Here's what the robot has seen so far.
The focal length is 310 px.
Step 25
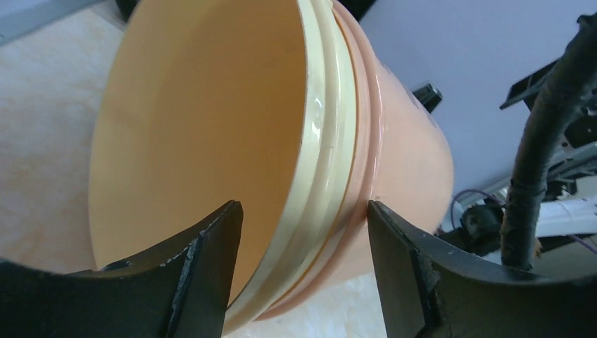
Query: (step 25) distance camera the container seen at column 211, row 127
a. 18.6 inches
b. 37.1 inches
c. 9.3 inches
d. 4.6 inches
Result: c
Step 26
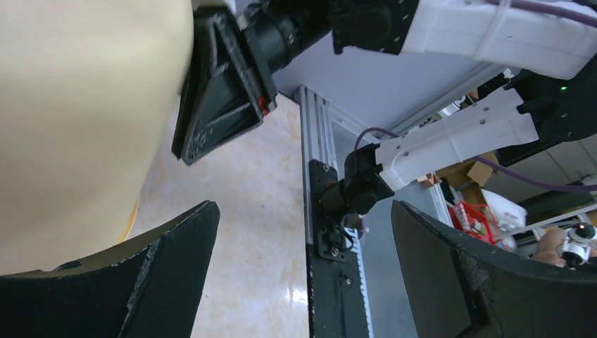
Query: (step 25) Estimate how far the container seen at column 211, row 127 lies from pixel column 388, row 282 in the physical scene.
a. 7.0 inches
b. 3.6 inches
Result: a
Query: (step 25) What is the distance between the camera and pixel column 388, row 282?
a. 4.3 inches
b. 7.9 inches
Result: a
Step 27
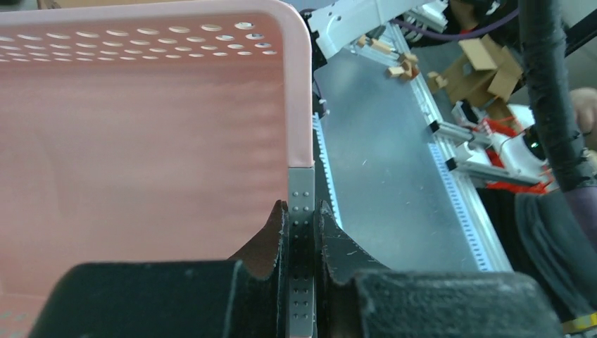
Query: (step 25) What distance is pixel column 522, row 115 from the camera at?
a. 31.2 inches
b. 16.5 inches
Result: a
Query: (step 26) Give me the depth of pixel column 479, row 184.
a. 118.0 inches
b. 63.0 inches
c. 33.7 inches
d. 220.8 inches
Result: a
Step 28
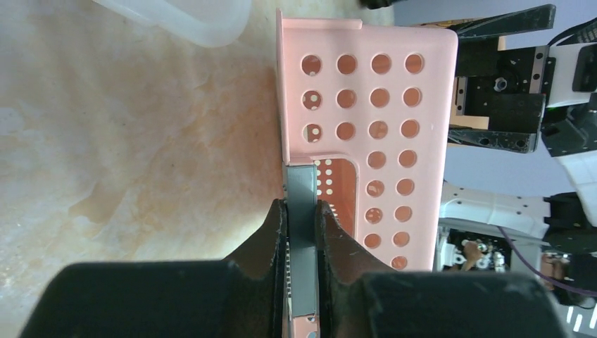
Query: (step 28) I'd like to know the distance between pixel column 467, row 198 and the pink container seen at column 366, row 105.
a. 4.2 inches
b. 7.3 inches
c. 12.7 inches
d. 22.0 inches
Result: d
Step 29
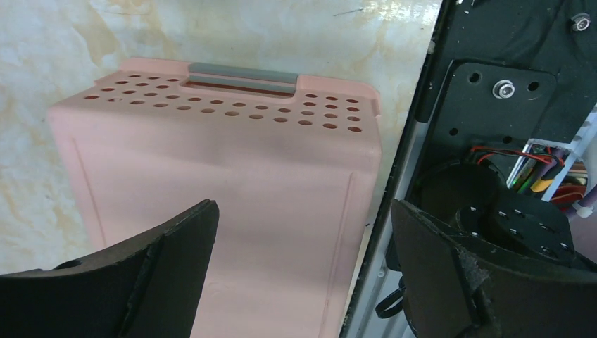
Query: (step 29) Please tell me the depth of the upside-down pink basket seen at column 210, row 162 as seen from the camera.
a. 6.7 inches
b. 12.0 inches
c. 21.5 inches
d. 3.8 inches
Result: a
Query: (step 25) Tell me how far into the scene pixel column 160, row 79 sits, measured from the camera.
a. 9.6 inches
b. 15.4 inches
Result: a
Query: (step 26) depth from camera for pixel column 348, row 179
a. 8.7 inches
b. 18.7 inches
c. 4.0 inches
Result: b
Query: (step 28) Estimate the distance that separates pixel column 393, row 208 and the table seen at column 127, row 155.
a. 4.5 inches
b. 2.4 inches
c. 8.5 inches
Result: c
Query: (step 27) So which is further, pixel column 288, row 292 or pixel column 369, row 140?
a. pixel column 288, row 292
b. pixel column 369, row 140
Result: b
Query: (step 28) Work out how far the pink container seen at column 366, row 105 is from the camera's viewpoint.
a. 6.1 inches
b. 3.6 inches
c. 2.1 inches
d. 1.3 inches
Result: a
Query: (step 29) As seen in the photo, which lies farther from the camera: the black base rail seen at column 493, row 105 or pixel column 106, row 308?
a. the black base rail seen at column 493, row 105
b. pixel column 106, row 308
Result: a
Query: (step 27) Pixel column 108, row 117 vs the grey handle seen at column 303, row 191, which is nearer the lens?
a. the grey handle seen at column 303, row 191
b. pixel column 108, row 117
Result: a
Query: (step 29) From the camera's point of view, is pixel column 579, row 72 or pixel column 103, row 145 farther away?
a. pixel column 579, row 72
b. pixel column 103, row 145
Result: a
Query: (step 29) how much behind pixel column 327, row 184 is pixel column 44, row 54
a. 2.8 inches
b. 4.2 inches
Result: a
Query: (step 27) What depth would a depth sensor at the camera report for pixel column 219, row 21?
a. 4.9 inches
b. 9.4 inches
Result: a
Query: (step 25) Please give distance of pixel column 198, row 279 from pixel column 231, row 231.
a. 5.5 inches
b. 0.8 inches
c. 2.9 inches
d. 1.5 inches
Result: d
